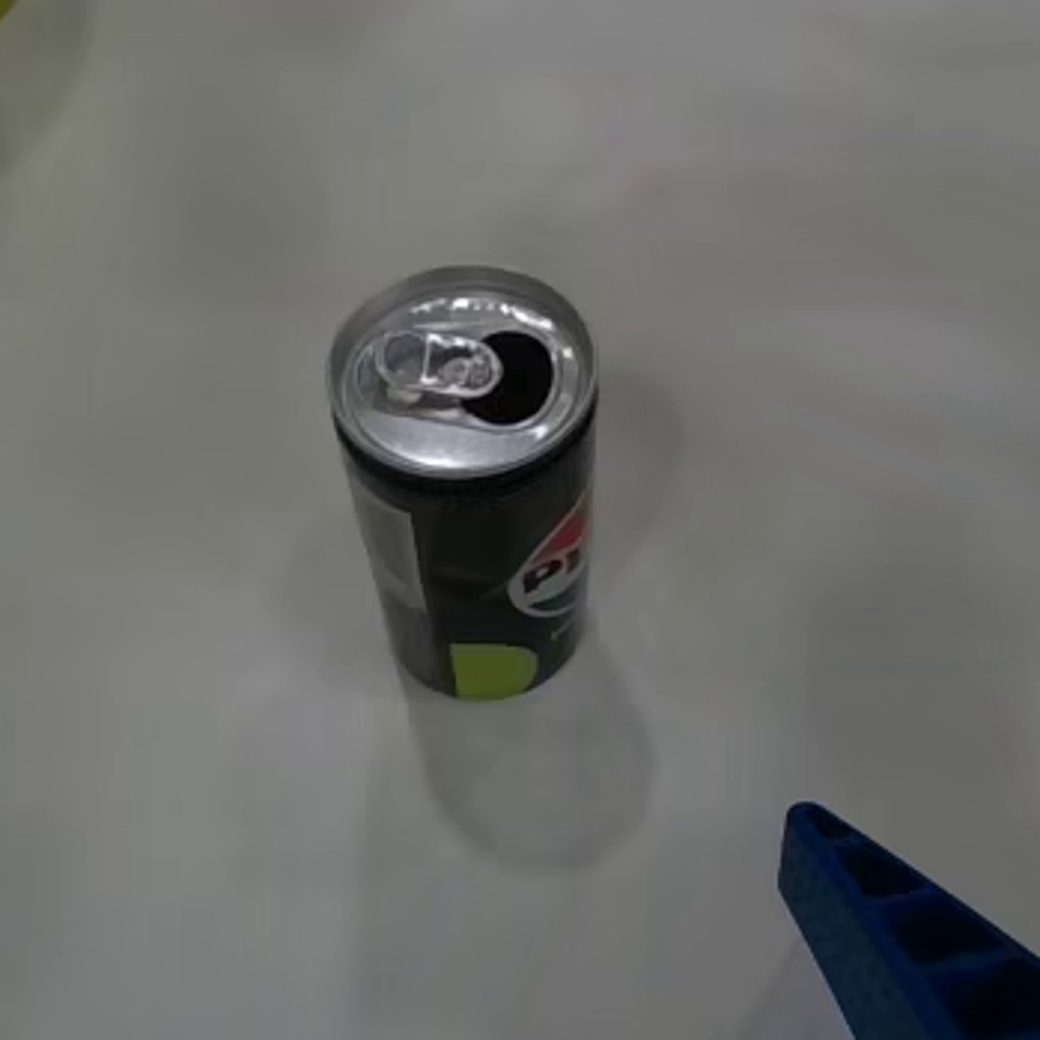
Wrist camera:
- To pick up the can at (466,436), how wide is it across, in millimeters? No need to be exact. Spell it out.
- forty-seven millimetres
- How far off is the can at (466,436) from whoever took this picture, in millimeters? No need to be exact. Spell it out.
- two hundred nineteen millimetres
